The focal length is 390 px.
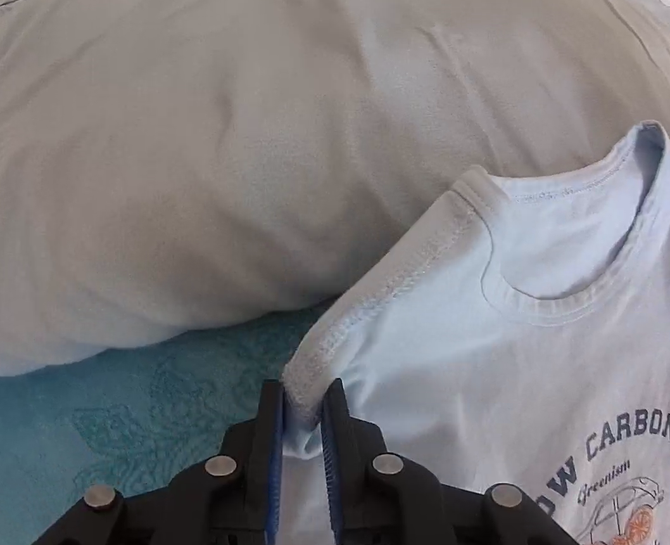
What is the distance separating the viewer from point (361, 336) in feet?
0.367

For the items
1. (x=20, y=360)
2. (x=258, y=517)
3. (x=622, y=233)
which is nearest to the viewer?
(x=258, y=517)

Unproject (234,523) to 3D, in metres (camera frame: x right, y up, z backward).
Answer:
(-0.018, -0.047, -0.060)

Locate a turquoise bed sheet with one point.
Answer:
[78,414]

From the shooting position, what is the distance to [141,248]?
117mm

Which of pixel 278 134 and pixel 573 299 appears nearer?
pixel 278 134

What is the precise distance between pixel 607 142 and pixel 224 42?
19.1 cm

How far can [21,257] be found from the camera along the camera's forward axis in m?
0.110

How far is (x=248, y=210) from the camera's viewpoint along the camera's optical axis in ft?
0.403

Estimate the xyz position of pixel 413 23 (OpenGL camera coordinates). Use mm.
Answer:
(41, 121, -160)

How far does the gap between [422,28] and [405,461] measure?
7.15 inches

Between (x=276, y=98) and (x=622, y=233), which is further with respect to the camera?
(x=622, y=233)

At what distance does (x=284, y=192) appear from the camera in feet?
0.409

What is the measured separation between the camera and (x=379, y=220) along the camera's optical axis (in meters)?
0.131

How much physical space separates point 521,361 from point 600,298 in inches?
2.37

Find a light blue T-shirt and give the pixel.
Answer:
(553,363)

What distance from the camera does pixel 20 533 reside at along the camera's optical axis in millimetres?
112

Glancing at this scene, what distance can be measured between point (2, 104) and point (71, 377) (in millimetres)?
145

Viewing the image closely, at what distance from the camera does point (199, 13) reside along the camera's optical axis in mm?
155

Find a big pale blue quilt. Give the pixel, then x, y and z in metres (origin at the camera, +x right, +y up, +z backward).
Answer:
[204,141], at (-0.045, 0.046, -0.126)
